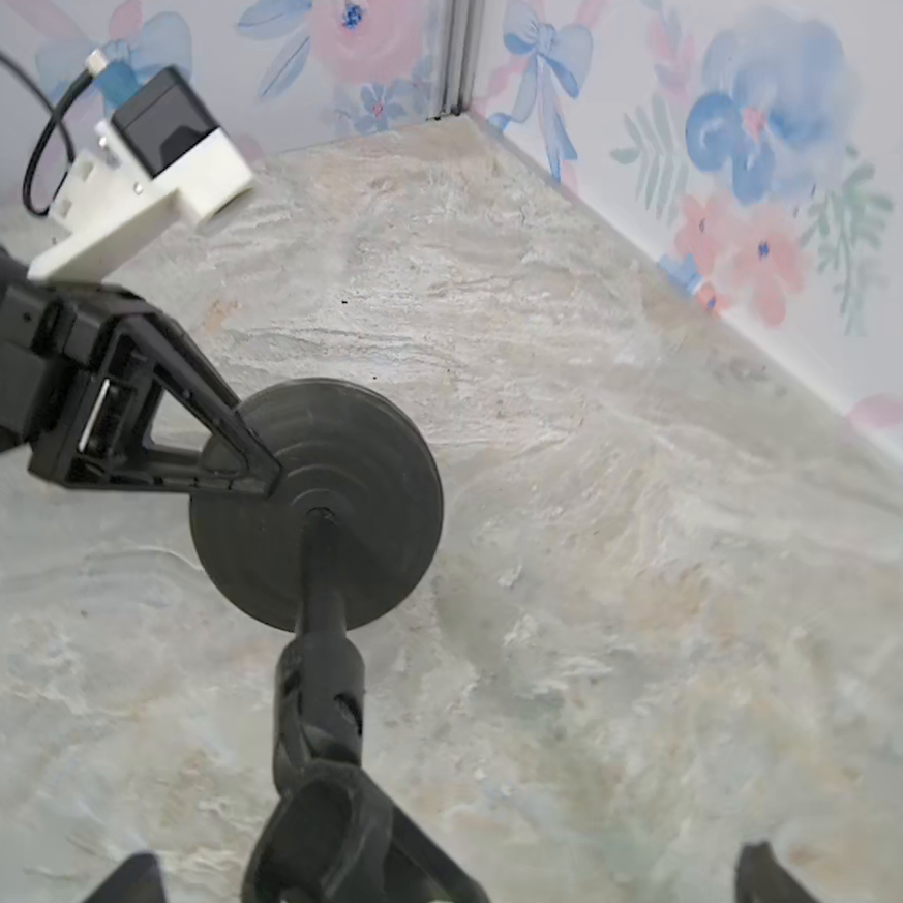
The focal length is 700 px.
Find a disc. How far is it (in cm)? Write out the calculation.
Location: (348, 444)
Edges: (260, 621), (383, 397)
Size in the image = √((383 − 260)² + (621 − 397)²) = 256 px
Physical size ≈ 10.8 cm
Depth = focal length × physical size ÷ size in the image = 700 × 10.8 ÷ 256 = 29.5 cm
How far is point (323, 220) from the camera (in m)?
0.67
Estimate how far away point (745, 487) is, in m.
0.54
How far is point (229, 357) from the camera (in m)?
0.54
